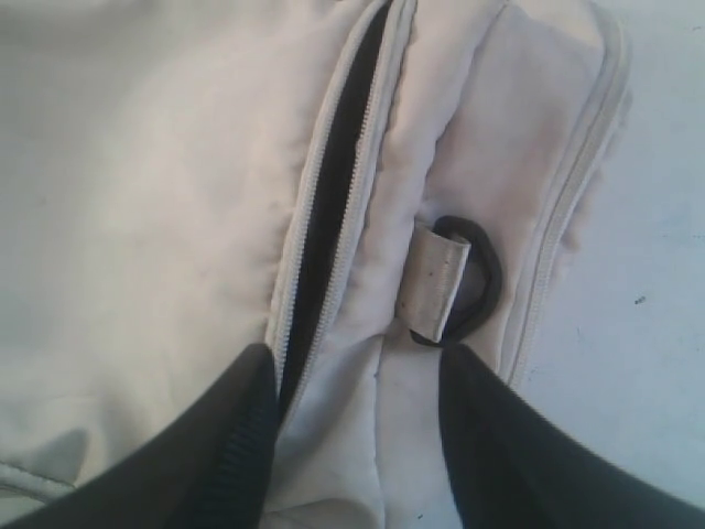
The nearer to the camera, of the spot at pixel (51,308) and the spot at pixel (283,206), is the spot at pixel (283,206).
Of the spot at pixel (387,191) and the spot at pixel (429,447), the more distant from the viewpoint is the spot at pixel (429,447).
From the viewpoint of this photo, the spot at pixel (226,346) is 0.180 m away.
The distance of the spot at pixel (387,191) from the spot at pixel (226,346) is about 0.074 m.
